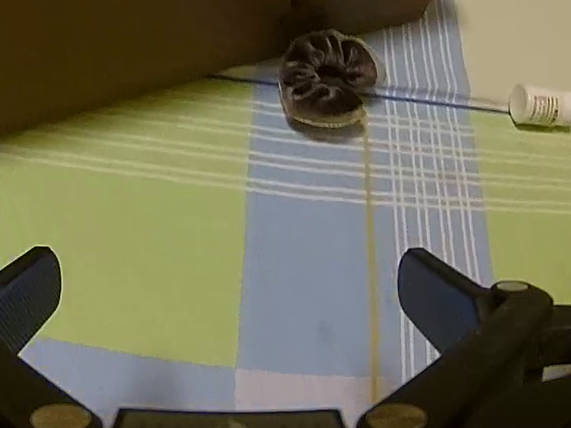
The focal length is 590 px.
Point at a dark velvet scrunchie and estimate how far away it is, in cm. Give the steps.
Location: (327, 69)
Opposite edges: (279, 78), (377, 78)
Span in pixels = 377 - 279 = 98 px
True span: about 5.5 cm
Depth = focal length * true span / span in pixels = 590 * 5.5 / 98 = 33.1 cm
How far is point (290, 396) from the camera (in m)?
0.255
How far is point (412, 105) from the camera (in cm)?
34.6
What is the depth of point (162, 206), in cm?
29.3
